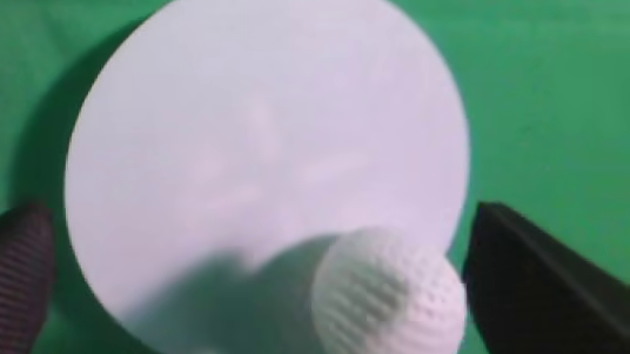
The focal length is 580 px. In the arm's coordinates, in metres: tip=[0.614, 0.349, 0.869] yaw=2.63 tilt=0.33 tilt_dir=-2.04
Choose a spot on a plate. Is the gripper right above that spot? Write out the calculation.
Plate: at (254, 127)
Spot straight below the gripper: (264, 197)
Error right in the image ~ -0.003 m
Error up in the image ~ 0.020 m
Image right, in the arm's axes = (cos(yaw), sin(yaw)) = (cos(2.63), sin(2.63)) = (-0.872, 0.490)
Image up, in the arm's axes = (-sin(yaw), cos(yaw)) = (-0.490, -0.872)
Move = error right * image right + error up * image up = -0.003 * (-0.872, 0.490) + 0.020 * (-0.490, -0.872) = (-0.007, -0.019) m
New position = tip + move = (0.614, 0.349) + (-0.007, -0.019) = (0.607, 0.330) m
Distance to move = sqrt((-0.007)**2 + (-0.019)**2) = 0.02025 m
Lined up (within 0.02 m)? 0.02025 >= 0.02, so no
